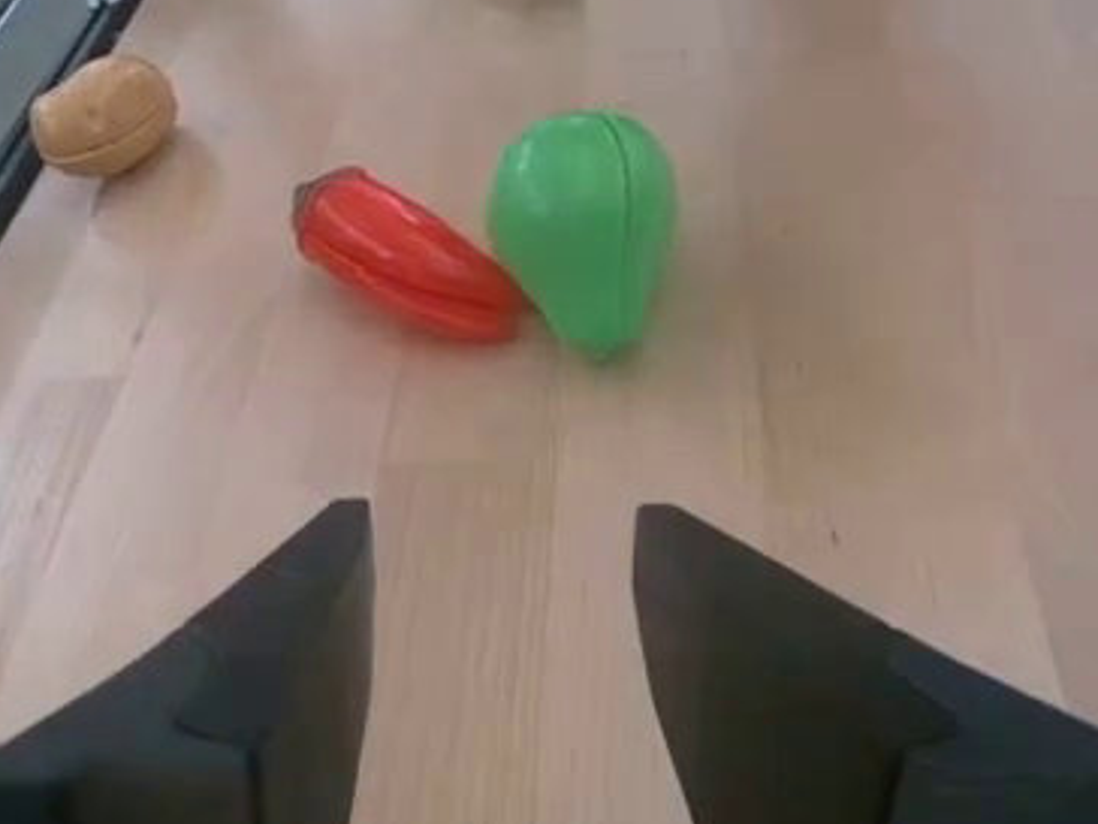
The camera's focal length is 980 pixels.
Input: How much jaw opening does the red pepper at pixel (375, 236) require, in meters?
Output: About 0.03 m.
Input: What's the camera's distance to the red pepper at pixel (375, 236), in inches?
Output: It's about 11 in away.
